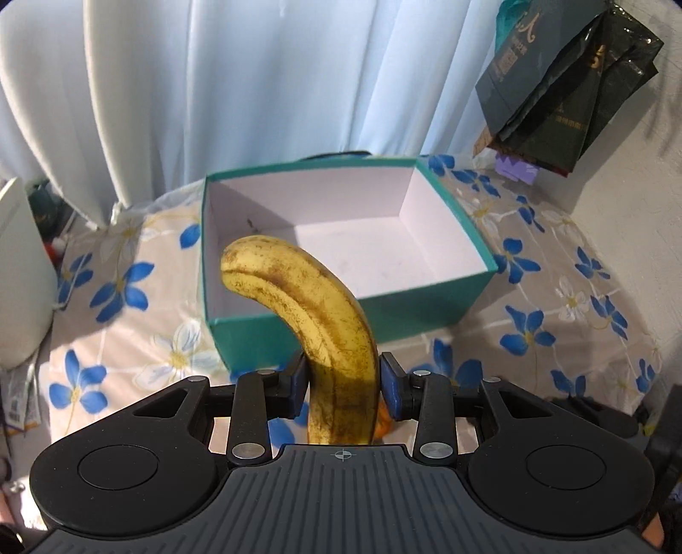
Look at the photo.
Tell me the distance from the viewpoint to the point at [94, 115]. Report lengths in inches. Approximately 12.9 in.
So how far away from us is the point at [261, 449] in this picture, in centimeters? Approximately 6.2 cm.
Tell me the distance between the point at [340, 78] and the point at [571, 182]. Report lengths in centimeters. Approximately 54.4 cm.
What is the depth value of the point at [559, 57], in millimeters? Approximately 273 mm.
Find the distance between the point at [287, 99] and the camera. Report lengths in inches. Approximately 18.9 in.
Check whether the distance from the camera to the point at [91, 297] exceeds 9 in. Yes.
